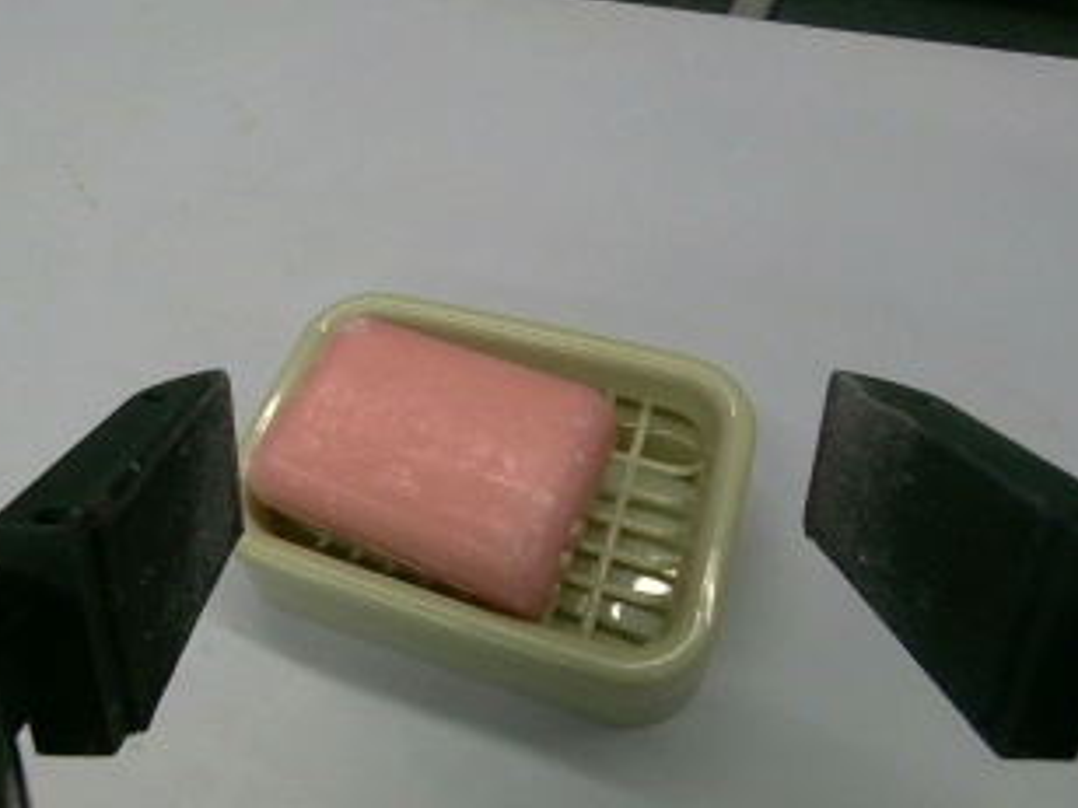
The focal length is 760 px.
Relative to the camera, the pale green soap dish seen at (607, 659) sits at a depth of 16 centimeters.
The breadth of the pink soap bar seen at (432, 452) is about 5 centimeters.
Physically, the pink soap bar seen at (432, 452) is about 7 centimeters in length.
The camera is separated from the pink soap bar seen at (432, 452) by 17 centimeters.
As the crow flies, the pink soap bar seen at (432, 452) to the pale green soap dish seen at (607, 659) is 6 centimeters.
